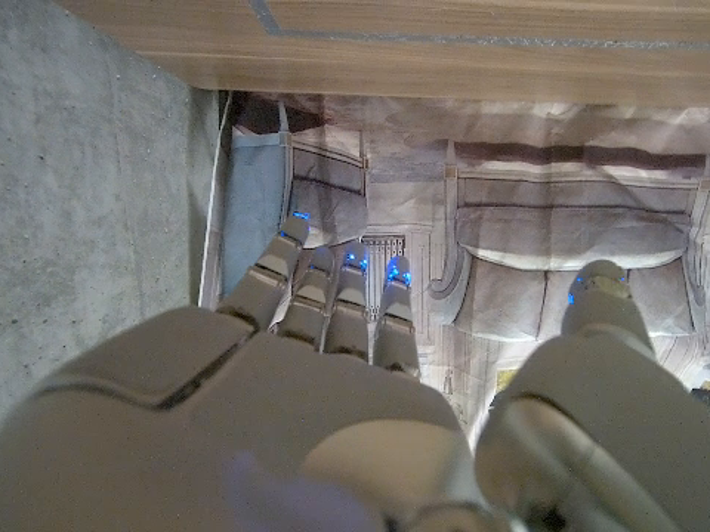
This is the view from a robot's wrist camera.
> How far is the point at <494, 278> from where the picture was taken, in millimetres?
about 657 millimetres
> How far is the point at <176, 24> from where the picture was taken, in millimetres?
about 421 millimetres
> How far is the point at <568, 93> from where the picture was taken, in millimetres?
about 585 millimetres
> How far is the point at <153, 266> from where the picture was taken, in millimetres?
about 589 millimetres
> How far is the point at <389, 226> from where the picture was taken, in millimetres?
about 721 millimetres
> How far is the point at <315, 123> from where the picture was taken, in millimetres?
about 690 millimetres
